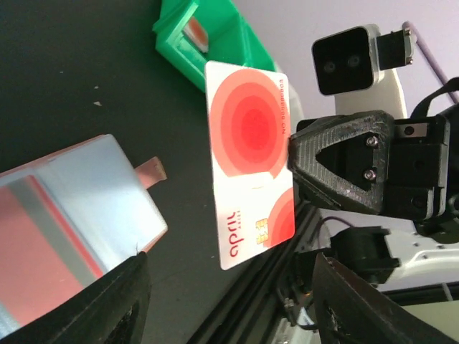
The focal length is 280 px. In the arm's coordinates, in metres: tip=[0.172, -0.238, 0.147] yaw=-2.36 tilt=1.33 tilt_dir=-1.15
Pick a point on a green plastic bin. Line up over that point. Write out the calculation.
Green plastic bin: pixel (234, 44)
Where the gripper would land: (31, 321)
Gap right in the picture ≈ 0.093 m
Gap up in the picture ≈ 0.403 m
Picture right, in the arm's axes = (cos(yaw), sin(yaw)) = (cos(-2.36), sin(-2.36)) = (-0.710, -0.704)
Picture up, in the arm's axes = (-sin(yaw), cos(yaw)) = (0.704, -0.710)
Move = gap right · picture right + gap up · picture up = 0.093 · (-0.710, -0.704) + 0.403 · (0.704, -0.710) = (0.218, -0.352) m
Goal = tip + move = (0.172, -0.238) + (0.218, -0.352) = (0.390, -0.590) m
Length of the move = √(0.218² + (-0.352)²) = 0.414 m
Lined up before the move (within 0.02 m)? 0.414 ≥ 0.02, so no
